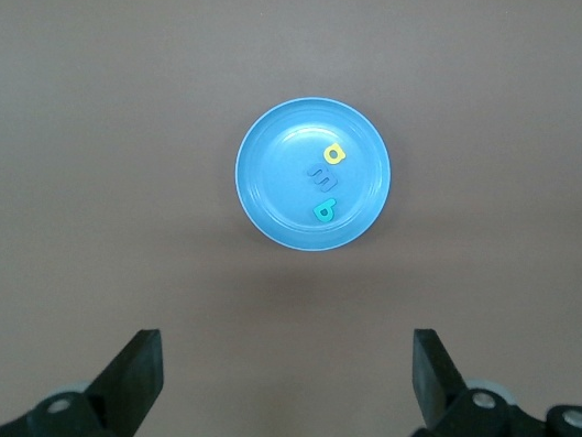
I need the distance from the fingertips to the blue plate at (279, 206). [inches] No need to be exact. ~16 inches
